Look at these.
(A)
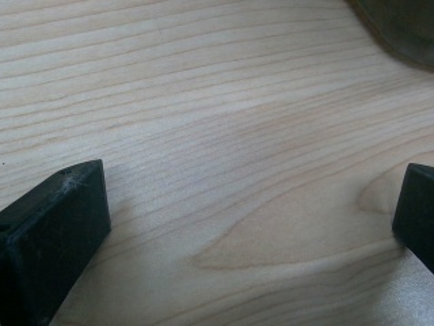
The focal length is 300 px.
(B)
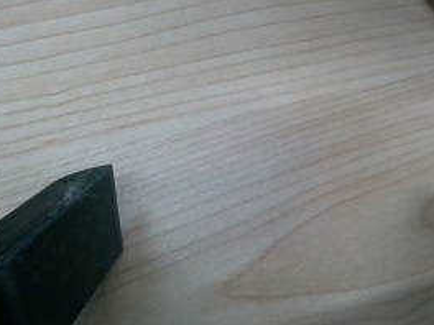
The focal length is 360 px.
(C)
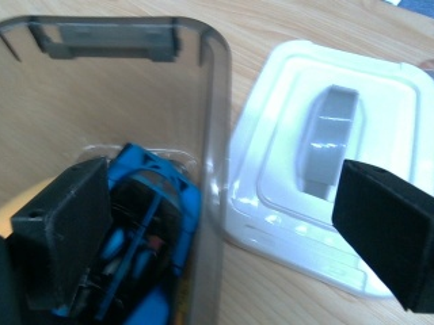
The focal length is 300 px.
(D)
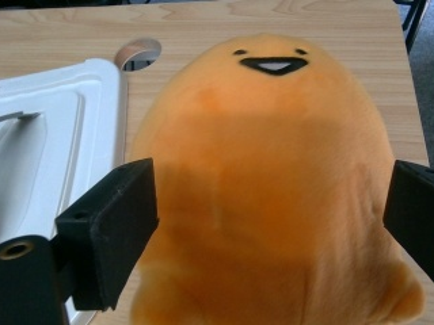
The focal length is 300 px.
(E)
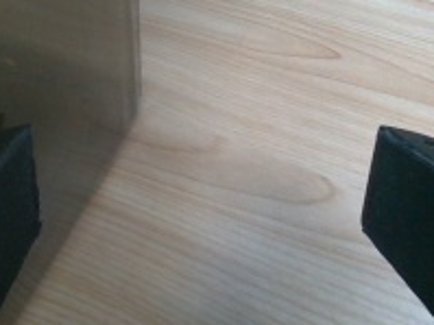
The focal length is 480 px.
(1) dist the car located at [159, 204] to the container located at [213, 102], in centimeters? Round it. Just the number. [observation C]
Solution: 6
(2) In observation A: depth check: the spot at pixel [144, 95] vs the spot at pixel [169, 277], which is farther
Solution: spot at pixel [144, 95]
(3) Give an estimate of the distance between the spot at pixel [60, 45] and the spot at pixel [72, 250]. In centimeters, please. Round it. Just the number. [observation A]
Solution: 10
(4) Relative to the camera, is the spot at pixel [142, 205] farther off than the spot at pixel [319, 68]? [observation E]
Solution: no
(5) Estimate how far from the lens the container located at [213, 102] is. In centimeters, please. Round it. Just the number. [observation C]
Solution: 15
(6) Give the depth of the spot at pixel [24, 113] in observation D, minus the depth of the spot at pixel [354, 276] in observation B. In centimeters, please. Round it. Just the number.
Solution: 17
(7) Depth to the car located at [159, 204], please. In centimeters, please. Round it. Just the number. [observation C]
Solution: 16
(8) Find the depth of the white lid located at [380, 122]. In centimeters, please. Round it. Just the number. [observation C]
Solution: 30
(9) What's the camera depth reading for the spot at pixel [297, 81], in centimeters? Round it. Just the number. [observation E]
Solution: 19
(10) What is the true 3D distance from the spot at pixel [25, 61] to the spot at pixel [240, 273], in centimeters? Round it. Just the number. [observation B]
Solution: 10
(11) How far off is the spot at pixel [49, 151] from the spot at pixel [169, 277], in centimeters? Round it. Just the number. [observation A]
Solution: 6
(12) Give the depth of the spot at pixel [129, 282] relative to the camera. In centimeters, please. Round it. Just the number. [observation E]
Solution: 15
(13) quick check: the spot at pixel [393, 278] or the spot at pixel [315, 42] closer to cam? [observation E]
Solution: spot at pixel [393, 278]
